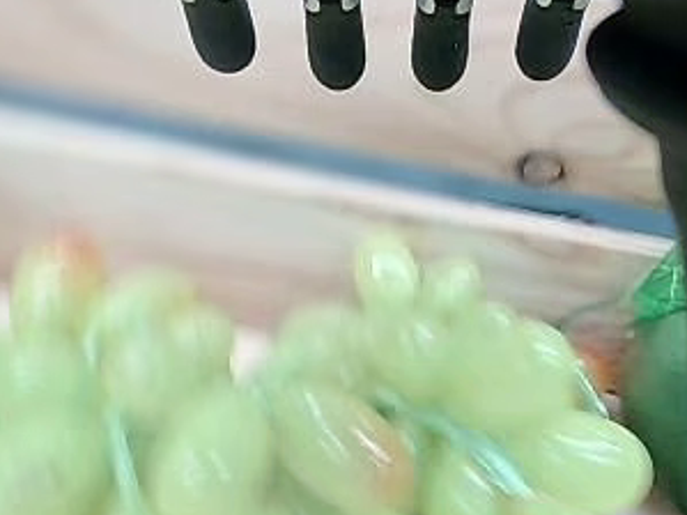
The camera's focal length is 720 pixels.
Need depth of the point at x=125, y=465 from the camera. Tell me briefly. Relative to the camera, the point at x=125, y=465 sits at a depth of 154 millimeters.
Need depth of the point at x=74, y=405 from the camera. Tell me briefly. Relative to the camera, the point at x=74, y=405 sits at a depth of 160 millimeters.
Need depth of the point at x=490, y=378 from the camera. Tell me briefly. Relative to the camera, the point at x=490, y=378 sits at a depth of 158 millimeters.
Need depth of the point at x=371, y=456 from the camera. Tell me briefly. Relative to the camera, the point at x=371, y=456 sits at a depth of 153 millimeters.
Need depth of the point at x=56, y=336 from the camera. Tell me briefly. Relative to the camera, the point at x=56, y=336 sits at a depth of 180 millimeters.
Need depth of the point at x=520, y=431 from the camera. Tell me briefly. Relative to the camera, the point at x=520, y=431 sits at a depth of 155 millimeters.
